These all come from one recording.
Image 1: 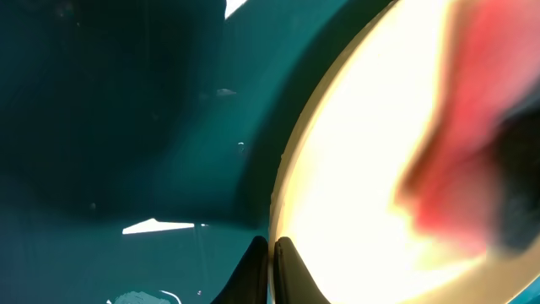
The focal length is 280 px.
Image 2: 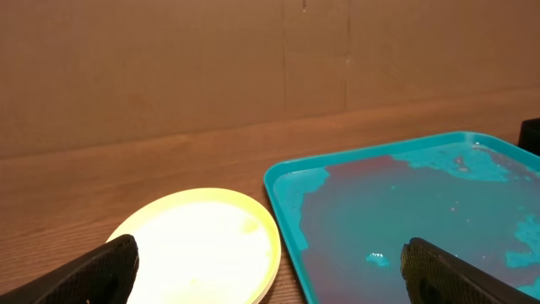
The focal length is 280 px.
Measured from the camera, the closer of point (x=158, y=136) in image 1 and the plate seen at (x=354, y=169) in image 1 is point (x=158, y=136) in image 1.
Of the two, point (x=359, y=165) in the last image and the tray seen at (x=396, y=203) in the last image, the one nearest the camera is the tray seen at (x=396, y=203) in the last image.
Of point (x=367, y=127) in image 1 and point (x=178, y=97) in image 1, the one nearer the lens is point (x=178, y=97) in image 1.
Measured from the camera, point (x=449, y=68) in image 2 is 66.8 cm away.
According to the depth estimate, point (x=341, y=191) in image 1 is 10.9 cm from the camera.
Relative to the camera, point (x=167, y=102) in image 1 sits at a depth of 7.8 cm.
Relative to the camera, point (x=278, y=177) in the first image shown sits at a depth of 9.9 cm.
